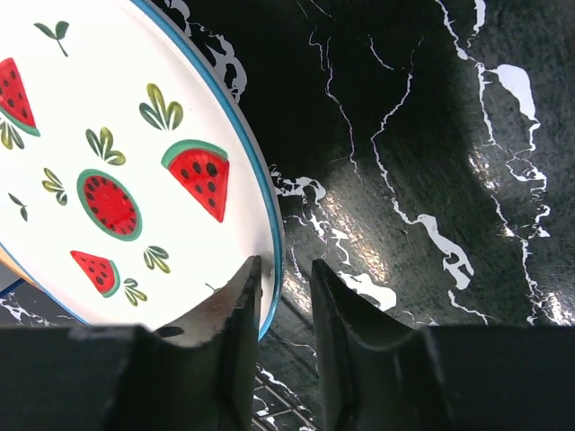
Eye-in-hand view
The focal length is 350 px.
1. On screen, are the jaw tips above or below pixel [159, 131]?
below
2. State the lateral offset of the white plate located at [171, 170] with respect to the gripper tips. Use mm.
50 millimeters to the left
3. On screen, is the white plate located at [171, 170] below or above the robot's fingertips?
above
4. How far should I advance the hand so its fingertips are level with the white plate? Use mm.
roughly 33 millimeters
